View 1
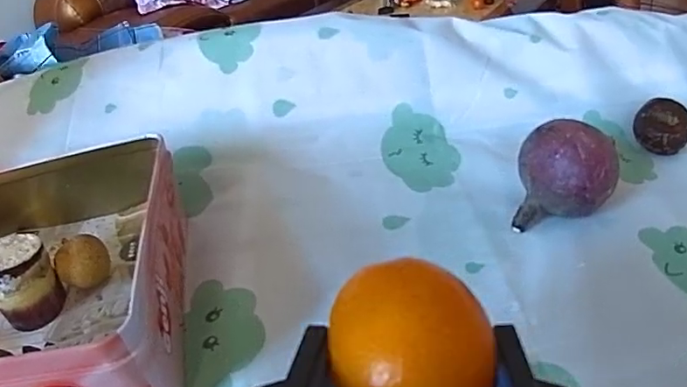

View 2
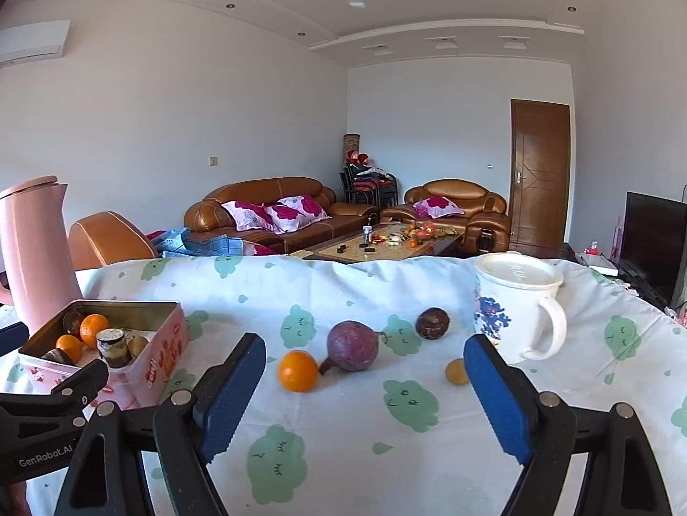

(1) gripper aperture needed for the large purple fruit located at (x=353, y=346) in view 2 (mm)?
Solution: approximately 48 mm
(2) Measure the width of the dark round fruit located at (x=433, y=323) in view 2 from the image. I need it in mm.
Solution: approximately 37 mm
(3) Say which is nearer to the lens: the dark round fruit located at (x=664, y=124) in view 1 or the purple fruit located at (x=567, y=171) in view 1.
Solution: the purple fruit
